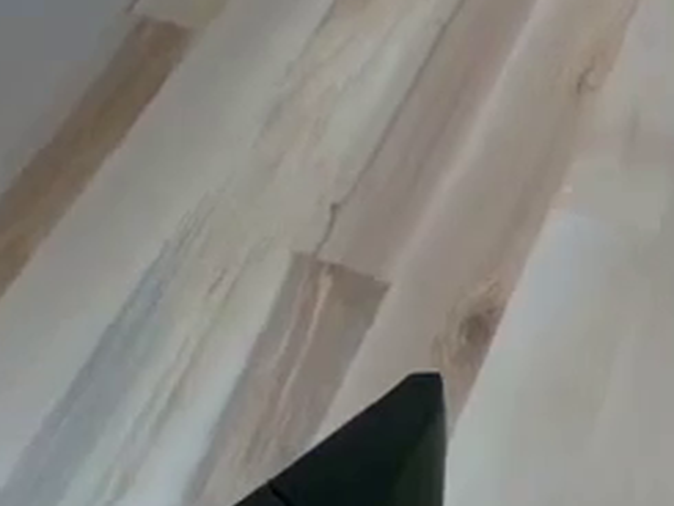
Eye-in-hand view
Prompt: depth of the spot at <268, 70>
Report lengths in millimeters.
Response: 404 millimeters.

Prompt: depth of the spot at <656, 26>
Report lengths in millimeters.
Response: 396 millimeters.

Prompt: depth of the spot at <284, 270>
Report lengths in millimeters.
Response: 350 millimeters.

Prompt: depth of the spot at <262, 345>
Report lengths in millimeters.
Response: 336 millimeters.

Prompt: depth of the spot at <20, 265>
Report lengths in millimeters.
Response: 365 millimeters.

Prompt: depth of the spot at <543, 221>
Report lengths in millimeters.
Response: 349 millimeters.

